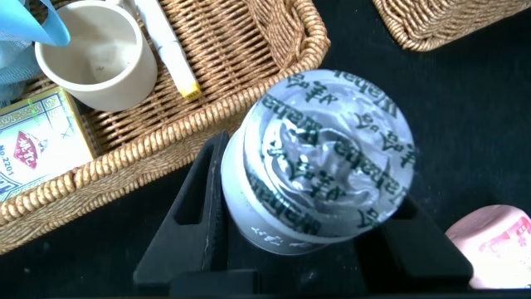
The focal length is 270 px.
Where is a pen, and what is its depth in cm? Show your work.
Location: (166, 46)
Endpoints: (157, 52), (178, 42)
Size in the image = √((178 - 157)² + (52 - 42)²) = 23 px
Physical size ≈ 1.6 cm
Depth = focal length × physical size / size in the image = 270 × 1.6 / 23 = 18.8 cm
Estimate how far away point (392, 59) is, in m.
0.215
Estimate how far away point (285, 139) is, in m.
0.065
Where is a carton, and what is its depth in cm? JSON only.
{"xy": [41, 137], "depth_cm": 15.2}
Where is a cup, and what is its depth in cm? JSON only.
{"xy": [95, 54], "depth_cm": 17.3}
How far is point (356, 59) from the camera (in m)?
0.212
